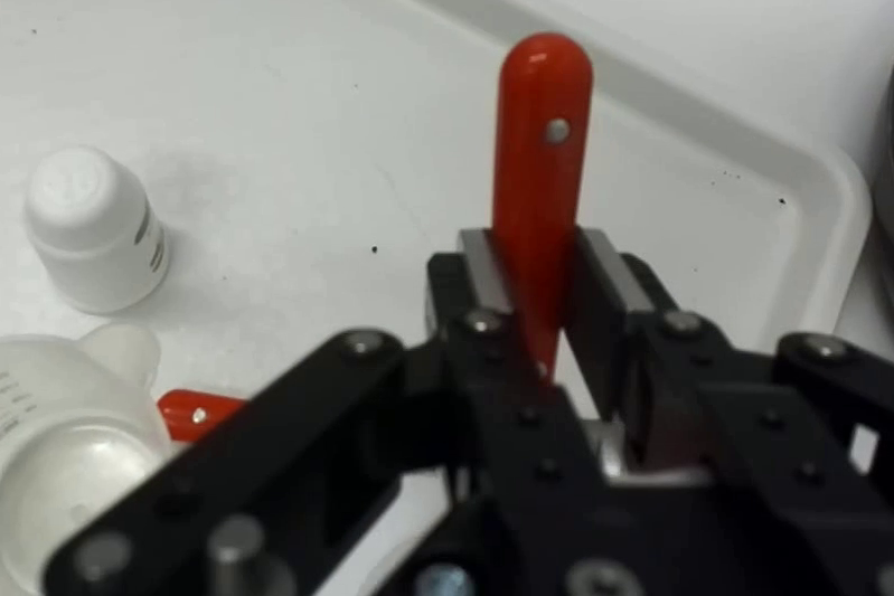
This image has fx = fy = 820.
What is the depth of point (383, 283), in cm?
32.6
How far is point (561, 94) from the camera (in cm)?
15.2
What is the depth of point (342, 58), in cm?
36.4
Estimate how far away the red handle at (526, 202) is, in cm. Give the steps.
Physical span: about 1.7 cm
Opposite edges: (493, 199), (577, 209)
Span in the image = sqrt((577 - 493)^2 + (209 - 199)^2) = 85 px
Distance from the camera = focal length * physical span / span in the image = 820 * 1.7 / 85 = 16.4 cm
